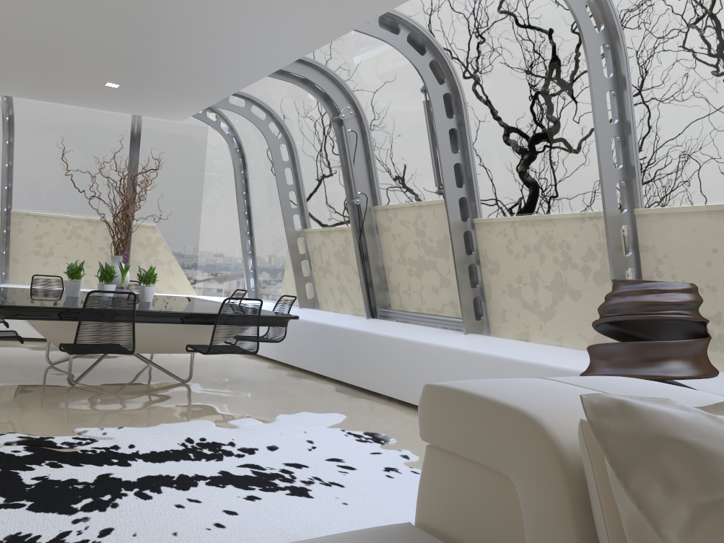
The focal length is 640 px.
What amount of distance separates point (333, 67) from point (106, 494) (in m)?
4.58

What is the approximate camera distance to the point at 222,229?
9.55 metres

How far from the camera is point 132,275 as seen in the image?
927cm

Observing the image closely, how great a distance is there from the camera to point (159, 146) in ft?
29.3

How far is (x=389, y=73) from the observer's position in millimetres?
5947

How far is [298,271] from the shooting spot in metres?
8.15

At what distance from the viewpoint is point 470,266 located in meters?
5.74

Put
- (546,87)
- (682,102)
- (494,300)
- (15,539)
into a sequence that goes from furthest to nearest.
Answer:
(494,300) > (546,87) > (682,102) > (15,539)

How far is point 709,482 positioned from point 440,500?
2.42ft

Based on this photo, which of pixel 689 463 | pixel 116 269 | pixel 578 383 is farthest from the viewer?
pixel 116 269

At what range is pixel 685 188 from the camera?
159 inches

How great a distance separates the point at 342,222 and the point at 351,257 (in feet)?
1.45

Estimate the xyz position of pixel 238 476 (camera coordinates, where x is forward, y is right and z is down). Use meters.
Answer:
(3.45, -0.67, 1.11)

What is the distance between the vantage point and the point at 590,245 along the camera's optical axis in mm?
4640

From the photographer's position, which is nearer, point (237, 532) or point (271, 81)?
point (237, 532)

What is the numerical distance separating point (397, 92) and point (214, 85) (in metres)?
1.77

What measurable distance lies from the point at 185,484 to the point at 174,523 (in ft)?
1.73

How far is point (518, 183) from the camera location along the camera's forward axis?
5.16 meters

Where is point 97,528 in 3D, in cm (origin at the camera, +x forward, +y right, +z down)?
(263, -109, 106)

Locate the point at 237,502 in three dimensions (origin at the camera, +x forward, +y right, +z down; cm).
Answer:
(306, -60, 110)

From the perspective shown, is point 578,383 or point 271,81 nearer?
point 578,383

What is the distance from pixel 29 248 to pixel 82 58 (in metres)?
4.05

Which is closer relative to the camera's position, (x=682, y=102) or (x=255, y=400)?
(x=682, y=102)
